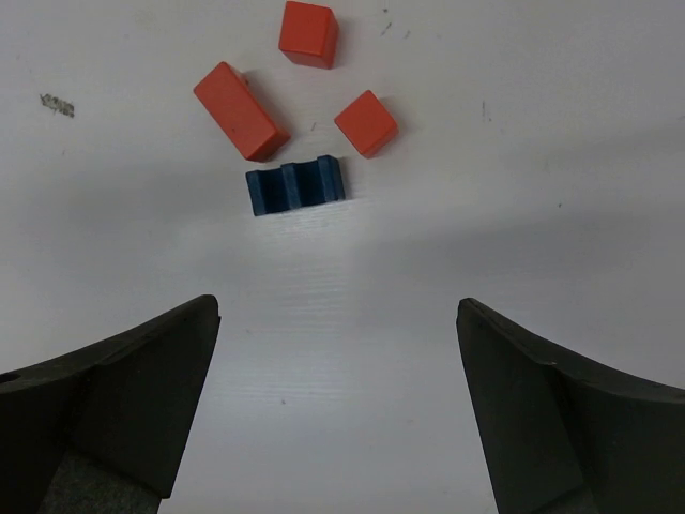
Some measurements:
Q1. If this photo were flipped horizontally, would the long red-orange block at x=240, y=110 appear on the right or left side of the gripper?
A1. right

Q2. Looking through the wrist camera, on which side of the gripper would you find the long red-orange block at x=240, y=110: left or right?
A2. left

